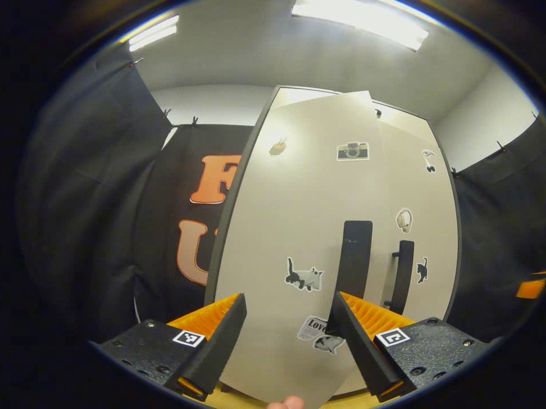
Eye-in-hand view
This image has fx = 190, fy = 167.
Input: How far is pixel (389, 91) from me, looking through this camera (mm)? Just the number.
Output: 1262
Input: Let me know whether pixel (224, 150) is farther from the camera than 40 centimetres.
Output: yep
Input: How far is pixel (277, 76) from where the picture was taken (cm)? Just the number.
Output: 158.9
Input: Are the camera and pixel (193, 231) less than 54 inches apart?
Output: yep
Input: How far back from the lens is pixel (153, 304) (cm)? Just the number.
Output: 59.4
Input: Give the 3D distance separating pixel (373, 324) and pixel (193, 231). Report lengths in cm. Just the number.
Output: 82.1
